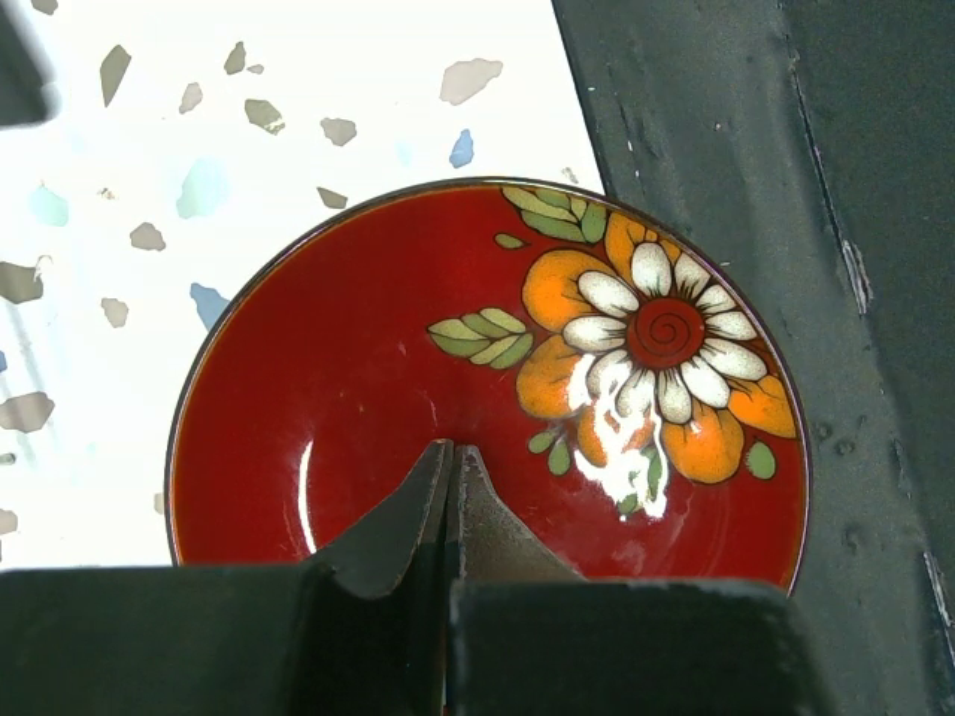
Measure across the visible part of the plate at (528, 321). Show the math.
Real size ≈ 14.2 cm
Opposite edges: (194, 365), (792, 390)
Apparent size = √((792 - 194)² + (390 - 365)²) = 599 px
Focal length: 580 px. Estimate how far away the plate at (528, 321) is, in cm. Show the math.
Distance = focal length × real size / apparent size = 580 × 14.2 / 599 = 13.7 cm
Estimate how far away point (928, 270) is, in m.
0.17
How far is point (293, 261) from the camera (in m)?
0.14
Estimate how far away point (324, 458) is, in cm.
14.8
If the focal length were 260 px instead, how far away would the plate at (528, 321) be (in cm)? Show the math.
Distance = focal length × real size / apparent size = 260 × 14.2 / 599 = 6.2 cm
